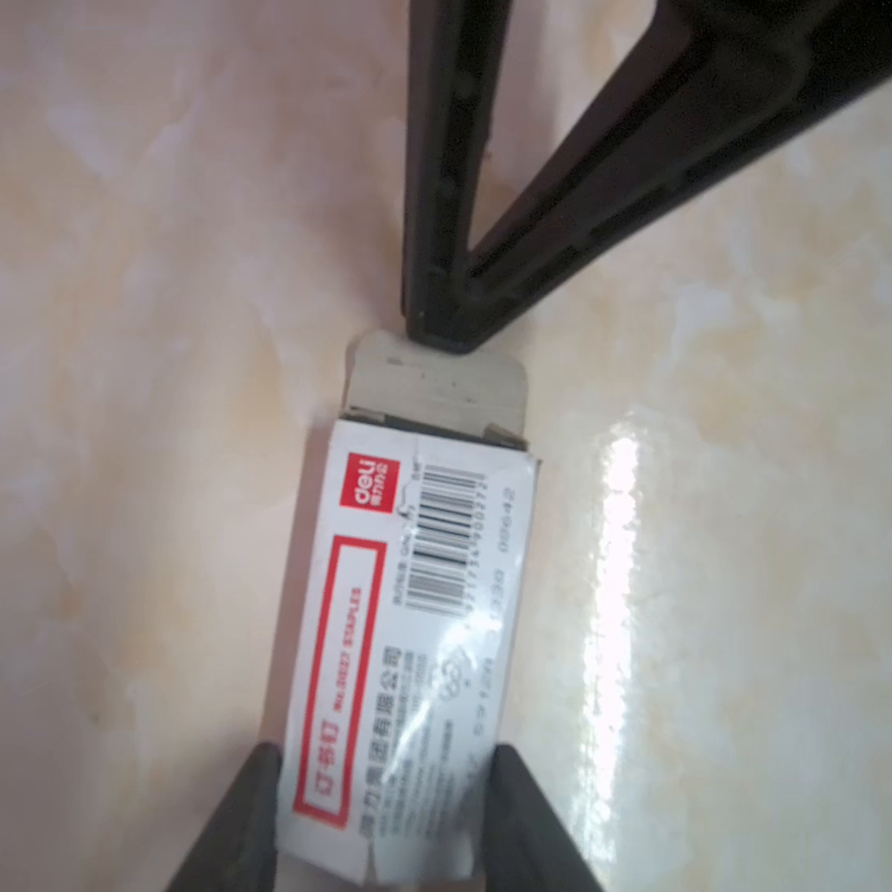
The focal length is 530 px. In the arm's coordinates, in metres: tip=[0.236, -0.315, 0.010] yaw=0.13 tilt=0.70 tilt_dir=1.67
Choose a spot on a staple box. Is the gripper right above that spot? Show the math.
Staple box: pixel (406, 622)
Spot straight below the gripper: (377, 776)
Gap right in the image ≈ 0.004 m
Gap up in the image ≈ 0.026 m
Image right, in the arm's axes = (cos(yaw), sin(yaw)) = (cos(0.13), sin(0.13)) = (0.992, 0.130)
Image up, in the arm's axes = (-sin(yaw), cos(yaw)) = (-0.130, 0.992)
Move = gap right * image right + gap up * image up = 0.004 * (0.992, 0.130) + 0.026 * (-0.130, 0.992) = (0.001, 0.026) m
New position = tip + move = (0.236, -0.315) + (0.001, 0.026) = (0.237, -0.289) m
Length of the move = sqrt(0.001^2 + 0.026^2) = 0.026 m
Lined up (within 0.02 m)? 0.026 >= 0.02, so no
